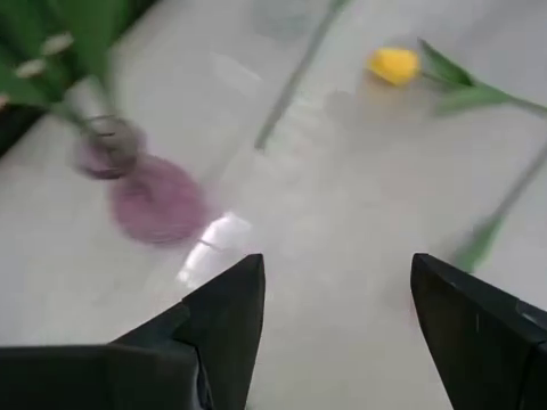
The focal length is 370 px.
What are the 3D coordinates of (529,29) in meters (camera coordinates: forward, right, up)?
(0.430, 0.317, 0.219)

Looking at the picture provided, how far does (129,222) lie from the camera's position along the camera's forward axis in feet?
1.066

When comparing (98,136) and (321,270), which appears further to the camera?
(321,270)

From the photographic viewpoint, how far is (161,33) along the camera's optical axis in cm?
38.3

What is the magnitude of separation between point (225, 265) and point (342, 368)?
0.138m

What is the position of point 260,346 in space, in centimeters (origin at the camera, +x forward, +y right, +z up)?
(31.8, -1.1, -12.2)

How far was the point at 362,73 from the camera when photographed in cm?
39.4

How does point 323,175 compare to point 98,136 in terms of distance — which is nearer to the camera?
point 98,136

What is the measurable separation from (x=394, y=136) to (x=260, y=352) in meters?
0.251

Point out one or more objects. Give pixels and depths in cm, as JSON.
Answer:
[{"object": "vase", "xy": [147, 195], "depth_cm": 33.5}]

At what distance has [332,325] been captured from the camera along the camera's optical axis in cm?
32.8

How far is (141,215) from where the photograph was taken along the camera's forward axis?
32.9 centimetres

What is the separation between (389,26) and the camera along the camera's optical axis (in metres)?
0.412

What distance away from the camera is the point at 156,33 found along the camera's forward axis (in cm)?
38.3

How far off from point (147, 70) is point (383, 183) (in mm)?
259

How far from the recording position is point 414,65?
367mm

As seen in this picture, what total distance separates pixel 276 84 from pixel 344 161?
10.6cm

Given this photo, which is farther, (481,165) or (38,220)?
(481,165)
